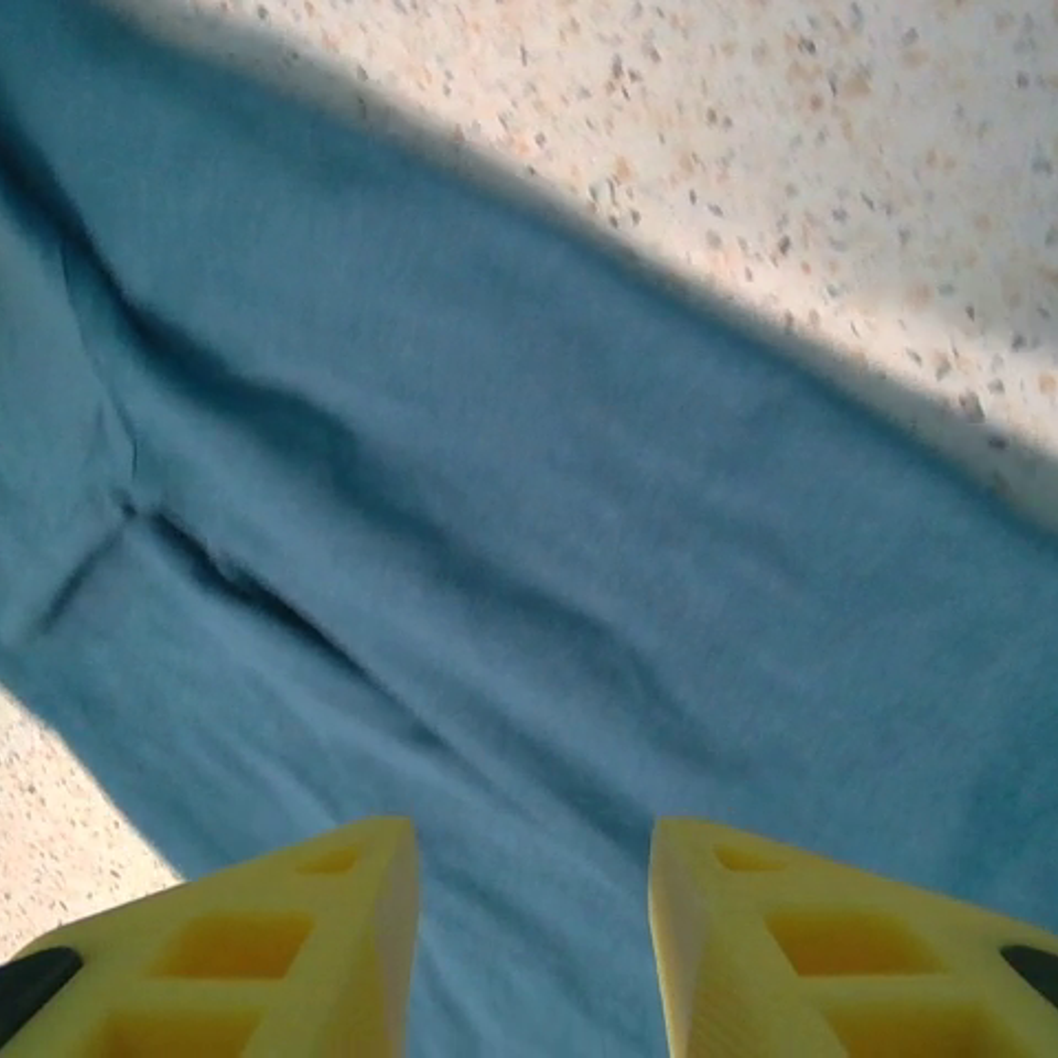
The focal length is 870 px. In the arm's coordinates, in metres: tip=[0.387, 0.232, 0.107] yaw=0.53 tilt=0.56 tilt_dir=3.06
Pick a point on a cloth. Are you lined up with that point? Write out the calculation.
Cloth: pixel (583, 596)
Where the gripper would land: (741, 642)
Offset right in the picture ≈ -0.035 m
Offset up in the picture ≈ 0.007 m
Picture right, in the arm's axes = (cos(yaw), sin(yaw)) = (cos(0.53), sin(0.53)) = (0.863, 0.506)
Picture up, in the arm's axes = (-sin(yaw), cos(yaw)) = (-0.506, 0.863)
Move = offset right * picture right + offset up * picture up = -0.035 * (0.863, 0.506) + 0.007 * (-0.506, 0.863) = (-0.034, -0.012) m
Target = tip + move = (0.387, 0.232) + (-0.034, -0.012) = (0.353, 0.220) m
Length of the move = sqrt((-0.034)^2 + (-0.012)^2) = 0.036 m
Lined up (within 0.02 m)? 0.036 >= 0.02, so no
